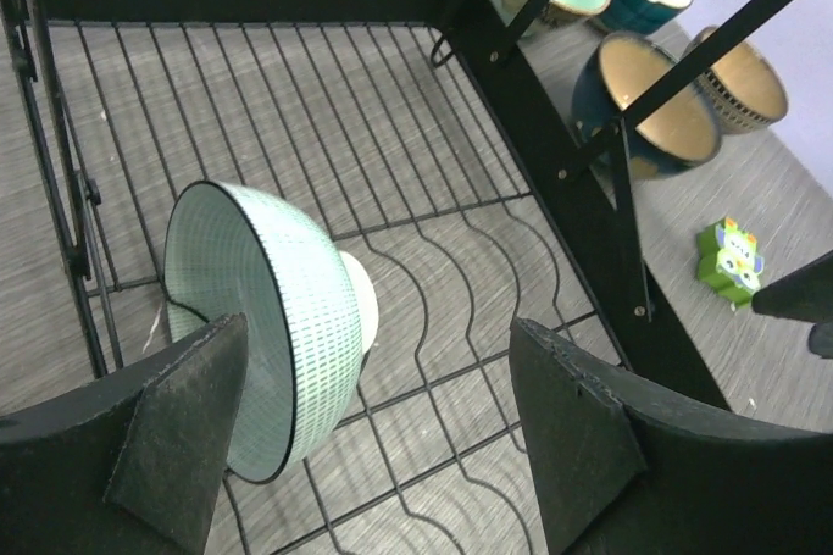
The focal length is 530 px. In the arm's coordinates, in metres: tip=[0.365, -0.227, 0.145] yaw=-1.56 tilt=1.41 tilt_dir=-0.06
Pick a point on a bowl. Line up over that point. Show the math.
Bowl: at (676, 139)
Where the gripper would land: (348, 358)
Gap right in the image ≈ 0.252 m
Gap up in the image ≈ 0.209 m
Image right, in the arm's axes = (cos(yaw), sin(yaw)) = (cos(-1.56), sin(-1.56)) = (0.011, -1.000)
Image up, in the arm's axes = (-sin(yaw), cos(yaw)) = (1.000, 0.011)
Move = gap right · image right + gap up · image up = 0.252 · (0.011, -1.000) + 0.209 · (1.000, 0.011) = (0.212, -0.250) m
New position = tip + move = (0.365, -0.227) + (0.212, -0.250) = (0.577, -0.477) m
Distance to move = √(0.212² + (-0.250)²) = 0.328 m
Lined up before the move (within 0.02 m)? 0.328 ≥ 0.02, so no
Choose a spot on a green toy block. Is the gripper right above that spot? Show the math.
Green toy block: at (729, 271)
Where the gripper would land: (348, 358)
Gap right in the image ≈ 0.347 m
Gap up in the image ≈ 0.146 m
Image right, in the arm's axes = (cos(yaw), sin(yaw)) = (cos(-1.56), sin(-1.56)) = (0.011, -1.000)
Image up, in the arm's axes = (-sin(yaw), cos(yaw)) = (1.000, 0.011)
Move = gap right · image right + gap up · image up = 0.347 · (0.011, -1.000) + 0.146 · (1.000, 0.011) = (0.150, -0.345) m
New position = tip + move = (0.365, -0.227) + (0.150, -0.345) = (0.515, -0.572) m
Distance to move = √(0.150² + (-0.345)²) = 0.376 m
Lined up (within 0.02 m)? 0.376 ≥ 0.02, so no
